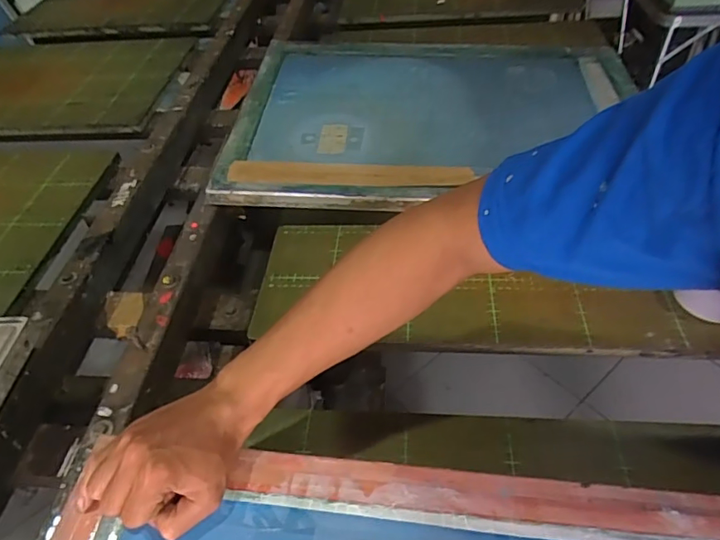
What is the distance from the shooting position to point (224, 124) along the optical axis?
3.148 ft

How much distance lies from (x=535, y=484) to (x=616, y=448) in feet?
0.352

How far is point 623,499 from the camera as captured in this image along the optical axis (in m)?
0.413

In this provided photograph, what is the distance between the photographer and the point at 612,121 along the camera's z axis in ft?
0.999

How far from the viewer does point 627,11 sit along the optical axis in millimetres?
2228

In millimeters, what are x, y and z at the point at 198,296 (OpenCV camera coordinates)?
(-207, 34, 642)

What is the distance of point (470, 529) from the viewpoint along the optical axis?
0.399 m

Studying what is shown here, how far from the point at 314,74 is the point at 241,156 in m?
0.250

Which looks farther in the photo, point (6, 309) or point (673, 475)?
point (6, 309)

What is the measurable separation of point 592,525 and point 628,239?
237 millimetres

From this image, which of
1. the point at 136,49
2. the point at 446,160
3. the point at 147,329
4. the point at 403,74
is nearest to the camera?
the point at 147,329

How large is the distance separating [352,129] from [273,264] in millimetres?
254

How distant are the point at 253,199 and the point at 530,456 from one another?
47.3 cm

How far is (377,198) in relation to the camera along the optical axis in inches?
27.01

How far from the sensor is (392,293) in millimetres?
426

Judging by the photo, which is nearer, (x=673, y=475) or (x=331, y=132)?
(x=673, y=475)

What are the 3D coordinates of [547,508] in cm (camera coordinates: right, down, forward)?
(15.3, 19.5, 40.9)

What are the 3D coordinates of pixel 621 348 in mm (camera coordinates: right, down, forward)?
(297, 89, 567)

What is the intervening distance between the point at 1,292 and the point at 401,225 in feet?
1.937

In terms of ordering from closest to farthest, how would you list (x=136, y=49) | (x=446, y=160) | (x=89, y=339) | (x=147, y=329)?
1. (x=147, y=329)
2. (x=89, y=339)
3. (x=446, y=160)
4. (x=136, y=49)

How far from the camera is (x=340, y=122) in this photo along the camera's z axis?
2.611ft

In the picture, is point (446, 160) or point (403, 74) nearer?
point (446, 160)

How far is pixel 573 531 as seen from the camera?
0.397m
